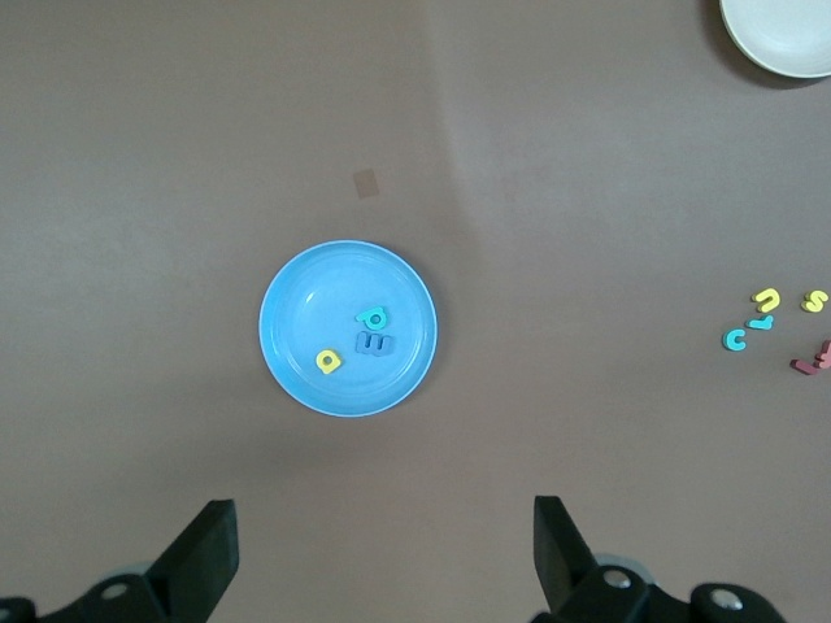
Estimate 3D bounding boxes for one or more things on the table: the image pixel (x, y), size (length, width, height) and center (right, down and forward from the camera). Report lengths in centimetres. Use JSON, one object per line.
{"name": "blue plate", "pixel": [348, 327], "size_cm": [19.3, 19.3, 1.9], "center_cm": [-7.5, 2.0, 57.2]}

